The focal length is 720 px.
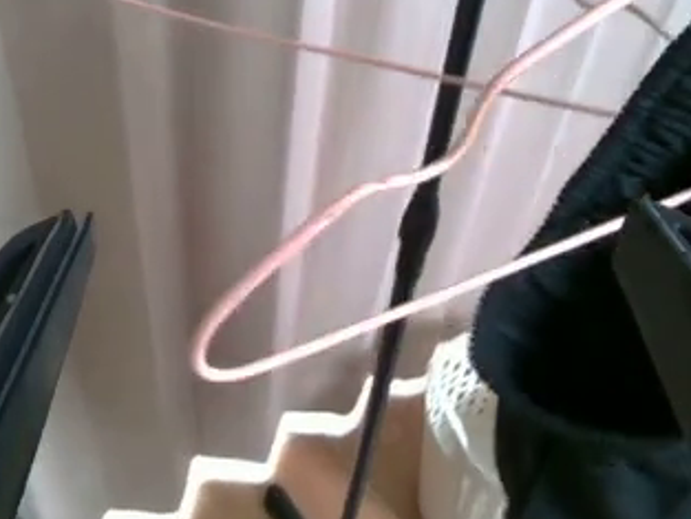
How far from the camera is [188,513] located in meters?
1.287

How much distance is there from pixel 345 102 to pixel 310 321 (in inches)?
16.04

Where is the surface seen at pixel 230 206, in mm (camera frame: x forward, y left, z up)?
(894, 144, 66)

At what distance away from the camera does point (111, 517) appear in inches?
45.23

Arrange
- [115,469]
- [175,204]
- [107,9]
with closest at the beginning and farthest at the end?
1. [107,9]
2. [175,204]
3. [115,469]

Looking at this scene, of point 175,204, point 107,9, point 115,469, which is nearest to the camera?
point 107,9

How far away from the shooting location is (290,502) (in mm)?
1315

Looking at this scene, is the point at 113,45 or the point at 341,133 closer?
the point at 113,45

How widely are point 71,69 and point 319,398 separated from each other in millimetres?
826

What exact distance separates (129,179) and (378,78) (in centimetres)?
33.6

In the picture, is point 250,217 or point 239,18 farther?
point 250,217

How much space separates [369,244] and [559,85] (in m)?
0.363

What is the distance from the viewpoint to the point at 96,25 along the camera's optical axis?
0.660 meters

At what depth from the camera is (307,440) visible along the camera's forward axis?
4.720 feet

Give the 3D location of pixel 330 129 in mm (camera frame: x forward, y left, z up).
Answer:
(914, 20, 164)

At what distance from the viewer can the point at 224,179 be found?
86.4 cm

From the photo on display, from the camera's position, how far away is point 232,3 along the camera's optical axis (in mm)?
728

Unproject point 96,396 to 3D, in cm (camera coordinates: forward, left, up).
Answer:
(95.5, 33.9, -18.6)

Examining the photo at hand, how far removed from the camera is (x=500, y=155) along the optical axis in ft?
3.616

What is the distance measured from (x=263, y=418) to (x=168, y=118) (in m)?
0.643

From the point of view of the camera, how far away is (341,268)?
44.84 inches

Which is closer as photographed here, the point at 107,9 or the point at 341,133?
the point at 107,9

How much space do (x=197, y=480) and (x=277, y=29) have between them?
81.5 centimetres
